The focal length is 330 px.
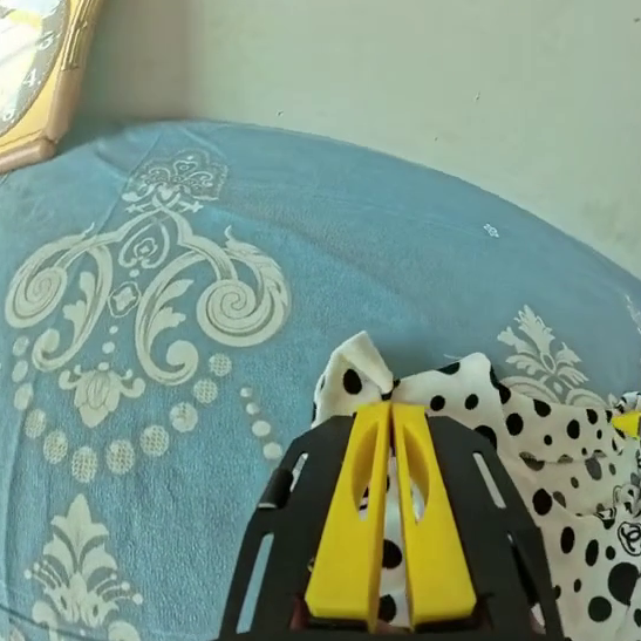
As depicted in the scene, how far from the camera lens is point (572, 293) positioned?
0.518 m

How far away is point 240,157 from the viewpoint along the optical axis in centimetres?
51.0

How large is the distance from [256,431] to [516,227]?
624 mm

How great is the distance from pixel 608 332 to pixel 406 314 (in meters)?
0.474

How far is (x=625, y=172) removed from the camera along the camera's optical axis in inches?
22.55

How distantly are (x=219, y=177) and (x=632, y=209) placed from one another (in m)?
0.987

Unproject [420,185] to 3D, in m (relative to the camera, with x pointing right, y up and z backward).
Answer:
(0.166, 0.251, -0.571)

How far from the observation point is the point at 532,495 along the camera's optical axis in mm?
234

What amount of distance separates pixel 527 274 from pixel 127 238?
1.909ft

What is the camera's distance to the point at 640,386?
424mm

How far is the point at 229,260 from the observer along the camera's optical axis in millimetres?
362

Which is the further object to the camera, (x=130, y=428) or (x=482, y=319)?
(x=482, y=319)

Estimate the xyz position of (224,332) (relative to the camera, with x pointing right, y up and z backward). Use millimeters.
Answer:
(-88, -8, -304)

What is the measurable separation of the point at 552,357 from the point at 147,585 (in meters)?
0.519

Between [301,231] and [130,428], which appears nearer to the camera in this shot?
[130,428]

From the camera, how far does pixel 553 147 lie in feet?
1.920

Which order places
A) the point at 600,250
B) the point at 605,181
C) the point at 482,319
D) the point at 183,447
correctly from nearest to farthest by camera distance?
1. the point at 183,447
2. the point at 482,319
3. the point at 605,181
4. the point at 600,250

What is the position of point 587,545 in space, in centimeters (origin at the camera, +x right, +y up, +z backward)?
(26.8, -21.3, -20.2)

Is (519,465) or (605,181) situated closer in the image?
(519,465)

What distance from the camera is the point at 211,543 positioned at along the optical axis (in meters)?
0.192

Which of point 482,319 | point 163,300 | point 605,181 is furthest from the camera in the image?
point 605,181

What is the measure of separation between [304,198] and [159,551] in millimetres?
433

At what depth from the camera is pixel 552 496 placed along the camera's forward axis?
0.251 meters
